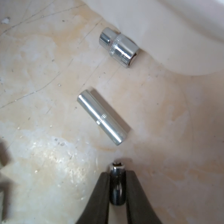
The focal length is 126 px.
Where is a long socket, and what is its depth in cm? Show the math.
Pixel: (104, 116)
Opposite edges: (80, 93), (123, 140)
Span in pixels = √((123 - 80)² + (140 - 93)²) = 64 px
True span ≈ 4.7 cm
Depth = focal length × true span / span in pixels = 126 × 4.7 / 64 = 9.3 cm
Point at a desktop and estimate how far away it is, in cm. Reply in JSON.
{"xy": [207, 136], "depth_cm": 10.2}
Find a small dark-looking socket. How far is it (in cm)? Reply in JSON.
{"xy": [117, 190], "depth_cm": 8.8}
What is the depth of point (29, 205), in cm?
10.1
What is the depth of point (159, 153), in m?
0.101
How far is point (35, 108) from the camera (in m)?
0.106
